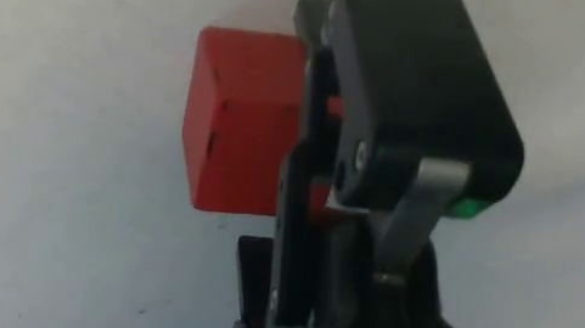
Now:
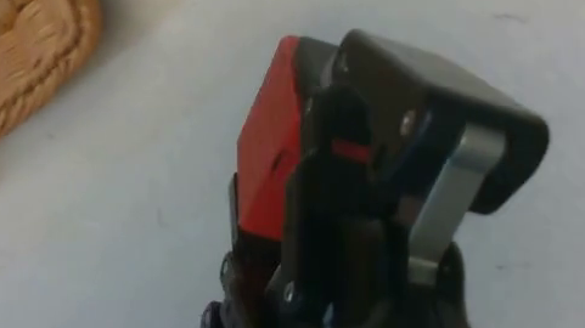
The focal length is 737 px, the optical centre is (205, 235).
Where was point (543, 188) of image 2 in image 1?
[130, 220]
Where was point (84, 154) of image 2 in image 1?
out of view
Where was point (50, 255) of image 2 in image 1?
out of view
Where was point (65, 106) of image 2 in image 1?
out of view
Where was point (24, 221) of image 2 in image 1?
out of view
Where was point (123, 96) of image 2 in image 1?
out of view
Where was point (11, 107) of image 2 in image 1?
out of view
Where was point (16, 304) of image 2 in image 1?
out of view
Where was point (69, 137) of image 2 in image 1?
out of view
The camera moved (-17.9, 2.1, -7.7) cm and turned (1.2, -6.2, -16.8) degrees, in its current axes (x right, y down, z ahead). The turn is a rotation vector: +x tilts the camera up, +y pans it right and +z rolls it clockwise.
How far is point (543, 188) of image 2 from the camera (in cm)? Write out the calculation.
In image 1: (130, 220)
Lens distortion: small
Without the rotation = (130, 220) rotated by (-1.2, 6.2, 16.8) degrees = (214, 226)
Shift in x = 214 - 543 = -329 px
Pixels from centre = 214 - 205 = 9 px
Depth = (focal length * move right - pixels from centre * move ahead) / shift = (737 * (-17.9) - 9 * (-7.7)) / (-329) = (-13192.3 - (-69.3)) / (-329) = -13123 / (-329) = 39.9 cm
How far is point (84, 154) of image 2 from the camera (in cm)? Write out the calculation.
In image 1: out of view, so can't triangulate
Depth ~ 44.7 cm
